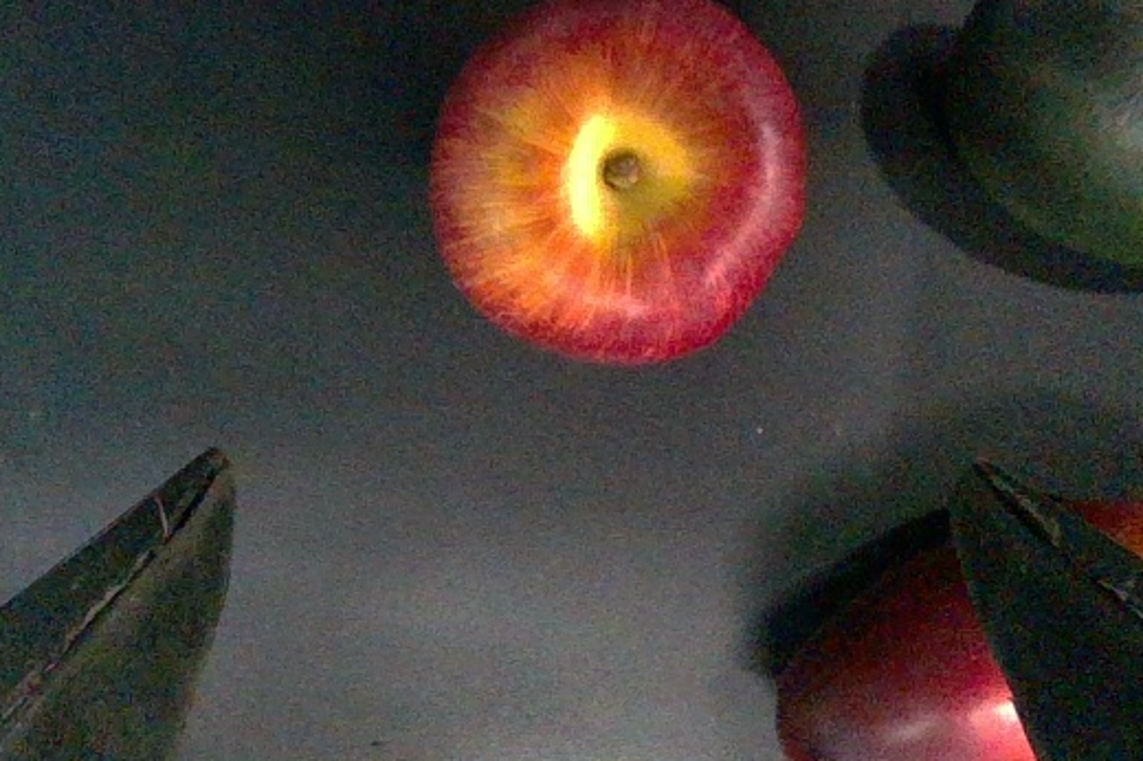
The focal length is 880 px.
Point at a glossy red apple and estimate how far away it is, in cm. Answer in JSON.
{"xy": [616, 192], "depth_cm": 16.9}
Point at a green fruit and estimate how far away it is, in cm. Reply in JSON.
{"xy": [1084, 73], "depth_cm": 19.4}
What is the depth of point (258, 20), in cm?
22.7
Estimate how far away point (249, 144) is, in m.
0.23
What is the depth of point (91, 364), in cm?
22.6
